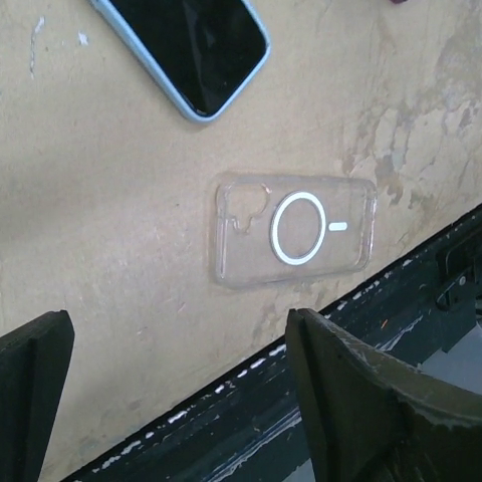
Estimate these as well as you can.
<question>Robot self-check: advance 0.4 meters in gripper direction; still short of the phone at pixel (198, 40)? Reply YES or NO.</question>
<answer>NO</answer>
